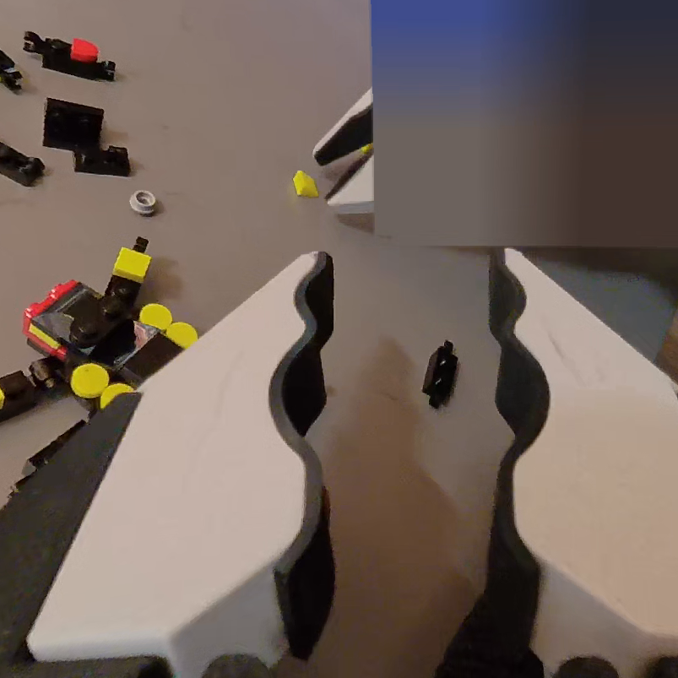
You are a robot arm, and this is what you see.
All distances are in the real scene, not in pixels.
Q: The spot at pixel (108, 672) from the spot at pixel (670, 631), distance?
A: approx 0.051 m
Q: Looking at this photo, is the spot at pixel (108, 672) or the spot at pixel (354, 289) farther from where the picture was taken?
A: The spot at pixel (354, 289) is further away.
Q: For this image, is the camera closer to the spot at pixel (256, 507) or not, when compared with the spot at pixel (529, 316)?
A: Yes.
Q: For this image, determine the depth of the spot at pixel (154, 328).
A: Close to 0.179 m.
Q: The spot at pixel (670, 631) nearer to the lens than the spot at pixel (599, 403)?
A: Yes.
